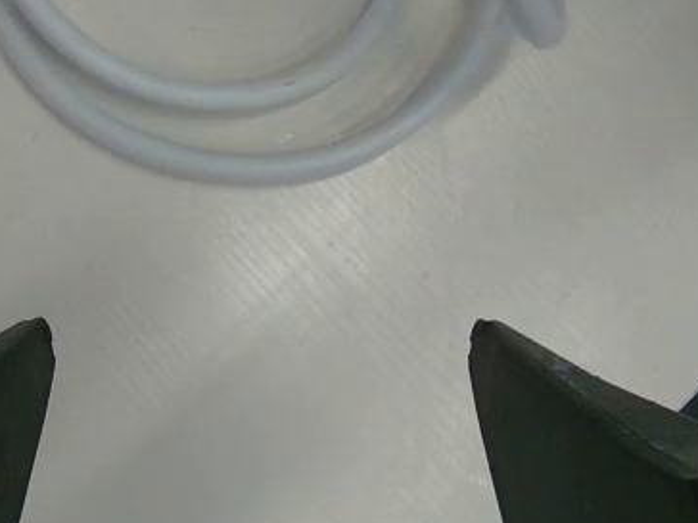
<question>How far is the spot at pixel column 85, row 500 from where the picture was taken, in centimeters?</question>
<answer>Estimated at 32.2 cm.</answer>
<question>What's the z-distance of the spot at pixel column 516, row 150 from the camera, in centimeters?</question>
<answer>Around 37.5 cm.</answer>
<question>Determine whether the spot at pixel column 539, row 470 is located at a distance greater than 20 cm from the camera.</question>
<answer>No.</answer>
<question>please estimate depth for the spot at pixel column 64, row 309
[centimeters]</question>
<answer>Depth: 32.4 cm.</answer>
